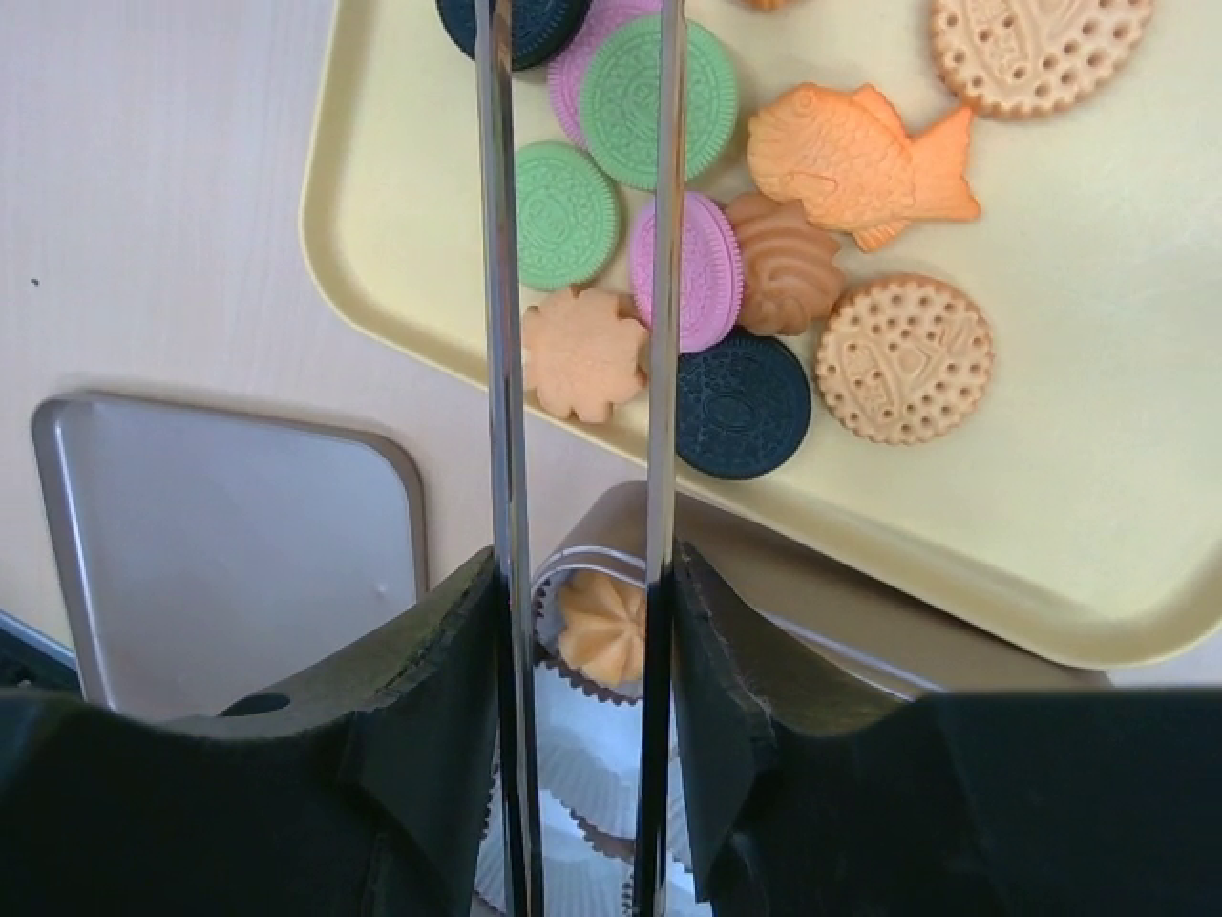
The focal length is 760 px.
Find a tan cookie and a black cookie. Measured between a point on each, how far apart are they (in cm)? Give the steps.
Tan cookie: at (905, 344), depth ≈ 21.1 cm
Black cookie: at (745, 390), depth ≈ 22.6 cm
Gap in the image plane ≈ 4.4 cm
Depth gap = 22.6 - 21.1 = 1.5 cm
Straight-line distance = √(gap in the image plane² + depth gap²) = √(4.4² + 1.5²) = 4.6 cm
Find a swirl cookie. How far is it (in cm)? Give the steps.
Location: (795, 281)
Opposite edges: (779, 205), (795, 333)
Span in pixels = √((795 - 779)² + (333 - 205)²) = 129 px
Physical span ≈ 3.6 cm
Distance from the camera = focal length × physical span / span in pixels = 760 × 3.6 / 129 = 21.2 cm
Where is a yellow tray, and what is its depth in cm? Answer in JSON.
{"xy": [1058, 524], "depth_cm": 22.4}
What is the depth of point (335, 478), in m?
0.30
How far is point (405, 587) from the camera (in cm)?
30.4
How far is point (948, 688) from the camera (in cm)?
20.7
